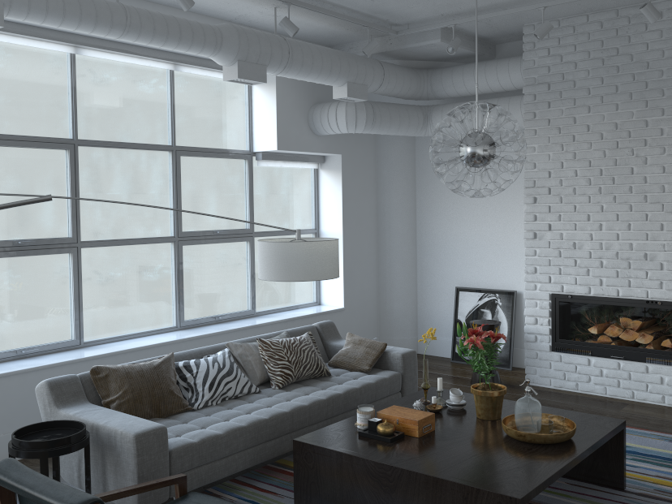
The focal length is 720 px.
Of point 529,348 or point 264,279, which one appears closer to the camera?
point 264,279

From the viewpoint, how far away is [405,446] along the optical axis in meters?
3.71

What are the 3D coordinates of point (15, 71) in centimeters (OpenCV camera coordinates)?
(-919, -519, 2066)

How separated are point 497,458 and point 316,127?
13.6ft

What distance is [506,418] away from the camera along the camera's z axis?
395cm

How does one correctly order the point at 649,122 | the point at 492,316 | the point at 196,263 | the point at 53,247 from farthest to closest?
the point at 196,263, the point at 492,316, the point at 649,122, the point at 53,247

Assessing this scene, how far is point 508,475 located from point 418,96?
4613 millimetres

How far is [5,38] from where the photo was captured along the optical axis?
4961 mm

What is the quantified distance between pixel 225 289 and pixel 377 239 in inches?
769

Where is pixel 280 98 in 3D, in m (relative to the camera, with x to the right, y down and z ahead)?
(-0.51, -1.42, 6.61)

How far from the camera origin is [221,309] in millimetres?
26863

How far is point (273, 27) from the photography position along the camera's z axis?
6313mm

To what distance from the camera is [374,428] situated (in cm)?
390

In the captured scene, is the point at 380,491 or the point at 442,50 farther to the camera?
the point at 442,50

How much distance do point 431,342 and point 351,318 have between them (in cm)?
97

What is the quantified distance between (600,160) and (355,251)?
2.67m

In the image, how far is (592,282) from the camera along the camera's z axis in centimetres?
605

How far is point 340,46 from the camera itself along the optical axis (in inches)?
277

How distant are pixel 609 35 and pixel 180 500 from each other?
4.83 m

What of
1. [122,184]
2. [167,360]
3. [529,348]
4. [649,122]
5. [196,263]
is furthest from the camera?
[196,263]

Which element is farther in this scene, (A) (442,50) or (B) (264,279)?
(A) (442,50)

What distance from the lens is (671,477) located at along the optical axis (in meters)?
4.24

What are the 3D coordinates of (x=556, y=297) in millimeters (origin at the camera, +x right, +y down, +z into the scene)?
(1925, 396, 6261)
